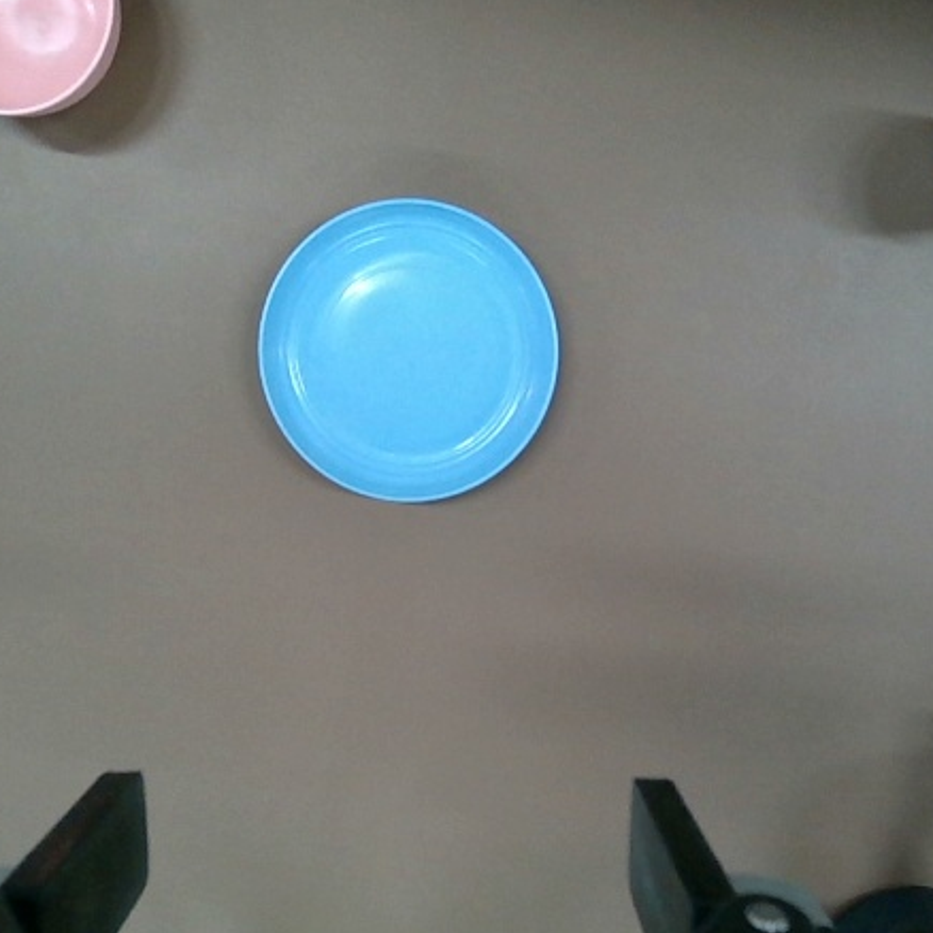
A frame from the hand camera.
<question>How far ahead of your fingertips is the blue plate seen at (410, 335), counting only the way the gripper faces? Give it in centimetres. A rough figure will do. Tell me briefly.</question>
<answer>Around 41 centimeters forward.</answer>
